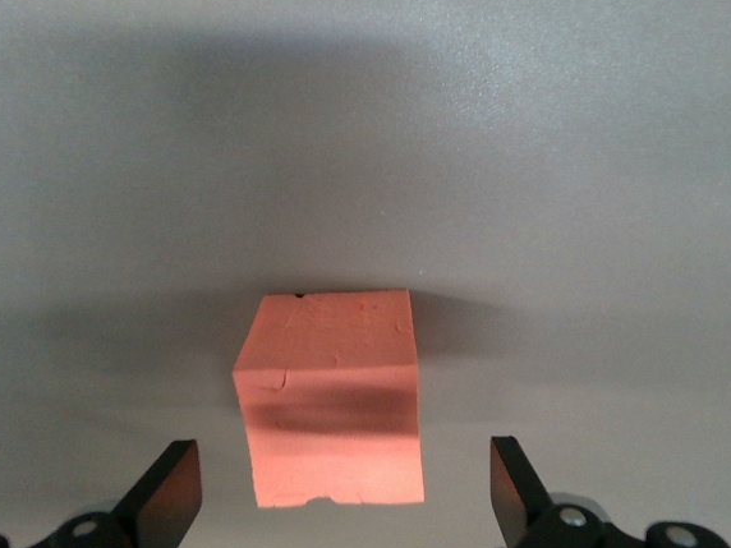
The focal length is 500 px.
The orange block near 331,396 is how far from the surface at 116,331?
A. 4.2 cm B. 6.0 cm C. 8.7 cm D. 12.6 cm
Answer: D
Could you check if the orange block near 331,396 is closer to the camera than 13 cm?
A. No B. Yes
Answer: A
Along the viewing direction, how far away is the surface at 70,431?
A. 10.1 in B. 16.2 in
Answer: A
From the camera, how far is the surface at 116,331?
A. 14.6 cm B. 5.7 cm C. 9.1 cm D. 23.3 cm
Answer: D
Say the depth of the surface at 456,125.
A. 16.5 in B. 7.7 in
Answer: B
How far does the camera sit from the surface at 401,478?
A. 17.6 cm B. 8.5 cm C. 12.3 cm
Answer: A
